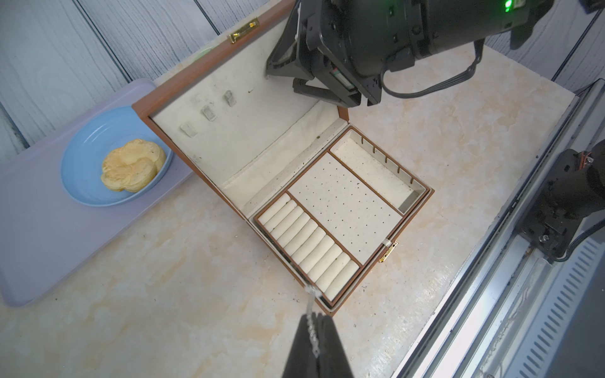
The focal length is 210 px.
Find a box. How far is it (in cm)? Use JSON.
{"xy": [320, 192], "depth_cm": 30.3}
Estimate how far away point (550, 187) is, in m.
0.354
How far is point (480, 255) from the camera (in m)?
0.338
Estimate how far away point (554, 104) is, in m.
0.429
